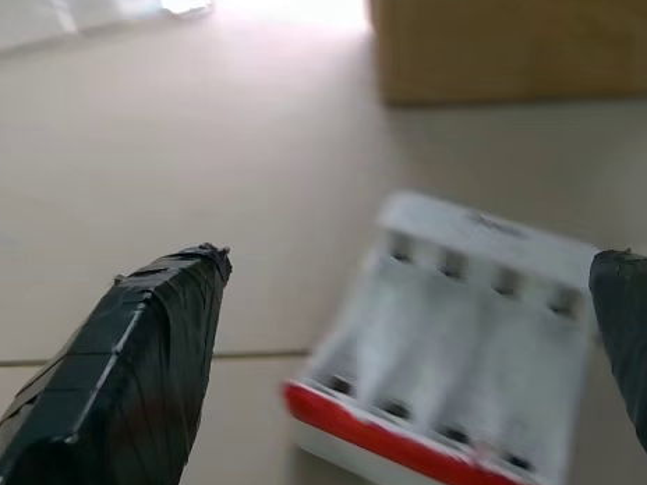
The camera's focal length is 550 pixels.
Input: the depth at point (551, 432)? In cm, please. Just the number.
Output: 12
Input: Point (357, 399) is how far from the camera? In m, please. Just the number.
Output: 0.13
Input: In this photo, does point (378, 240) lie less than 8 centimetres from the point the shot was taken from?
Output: no
